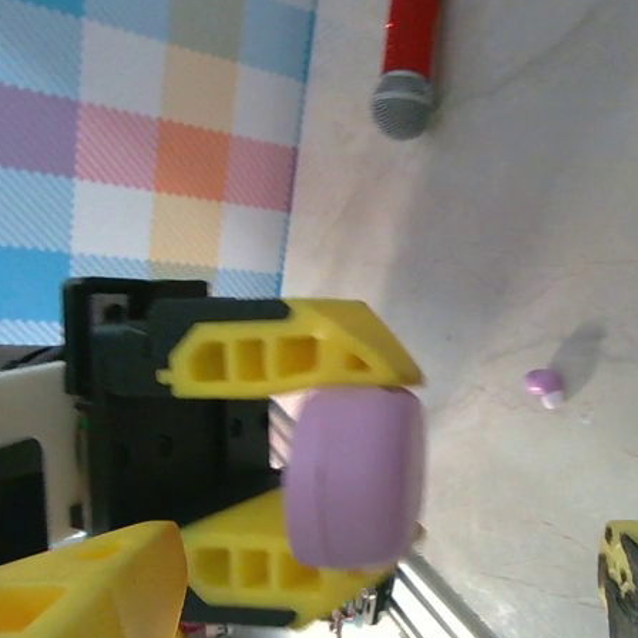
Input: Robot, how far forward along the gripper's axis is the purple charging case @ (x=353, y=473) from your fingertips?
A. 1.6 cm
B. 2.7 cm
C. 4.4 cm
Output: B
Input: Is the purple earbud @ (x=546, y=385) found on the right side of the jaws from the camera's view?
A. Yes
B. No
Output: A
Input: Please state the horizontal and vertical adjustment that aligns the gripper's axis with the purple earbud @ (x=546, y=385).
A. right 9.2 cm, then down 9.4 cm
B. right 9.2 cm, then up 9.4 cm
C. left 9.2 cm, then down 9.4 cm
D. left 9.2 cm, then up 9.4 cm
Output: A
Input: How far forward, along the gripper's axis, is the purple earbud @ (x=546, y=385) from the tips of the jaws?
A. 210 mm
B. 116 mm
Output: A
